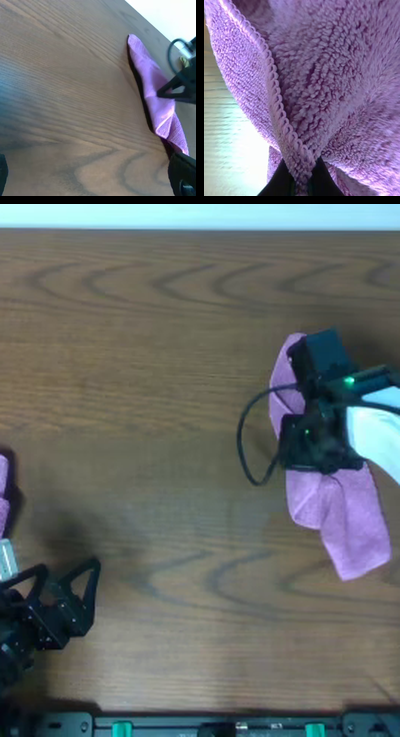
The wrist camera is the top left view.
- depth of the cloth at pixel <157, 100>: 39.5 centimeters
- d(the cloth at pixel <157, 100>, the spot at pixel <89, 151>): 21.4 centimeters
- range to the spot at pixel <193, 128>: 57.6 centimeters
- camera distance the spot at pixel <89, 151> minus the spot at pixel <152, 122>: -14.2 centimeters
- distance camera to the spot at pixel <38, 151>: 19.5 centimeters
